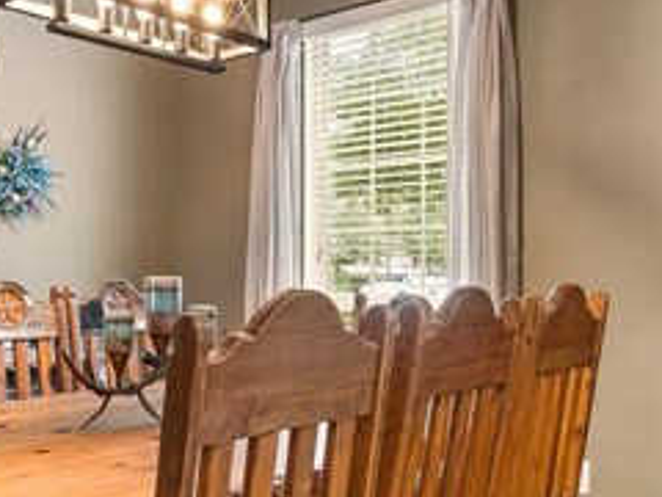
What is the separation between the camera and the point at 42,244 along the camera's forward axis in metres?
3.82

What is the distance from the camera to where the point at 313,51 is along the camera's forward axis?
418cm

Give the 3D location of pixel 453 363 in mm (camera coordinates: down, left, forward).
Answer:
(220, -221, 1540)

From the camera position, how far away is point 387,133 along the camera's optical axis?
395 cm

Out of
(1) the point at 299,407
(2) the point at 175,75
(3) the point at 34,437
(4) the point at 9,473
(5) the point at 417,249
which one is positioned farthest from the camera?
(2) the point at 175,75

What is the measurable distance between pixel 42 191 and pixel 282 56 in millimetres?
1425

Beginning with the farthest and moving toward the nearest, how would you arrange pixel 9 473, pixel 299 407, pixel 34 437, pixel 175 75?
pixel 175 75 → pixel 34 437 → pixel 9 473 → pixel 299 407

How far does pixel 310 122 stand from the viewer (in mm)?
4177

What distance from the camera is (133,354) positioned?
6.50 feet

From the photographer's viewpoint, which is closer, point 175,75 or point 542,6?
point 542,6

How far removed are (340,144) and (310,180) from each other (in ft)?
0.81

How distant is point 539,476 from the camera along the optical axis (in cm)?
202

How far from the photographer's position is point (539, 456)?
2.00 metres

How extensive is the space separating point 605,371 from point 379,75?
172cm

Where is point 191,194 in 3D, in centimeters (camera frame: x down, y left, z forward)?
(-32, 85, 458)

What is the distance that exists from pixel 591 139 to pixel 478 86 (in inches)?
19.8

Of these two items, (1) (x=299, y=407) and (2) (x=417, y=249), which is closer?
(1) (x=299, y=407)

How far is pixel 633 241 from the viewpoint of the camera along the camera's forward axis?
10.7 feet

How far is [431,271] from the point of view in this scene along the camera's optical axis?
12.4 feet

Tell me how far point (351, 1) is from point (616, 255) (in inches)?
70.1

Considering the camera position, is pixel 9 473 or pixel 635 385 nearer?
pixel 9 473

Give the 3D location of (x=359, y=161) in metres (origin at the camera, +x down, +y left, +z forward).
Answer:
(-0.43, -0.12, 4.04)

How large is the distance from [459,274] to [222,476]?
8.43 ft
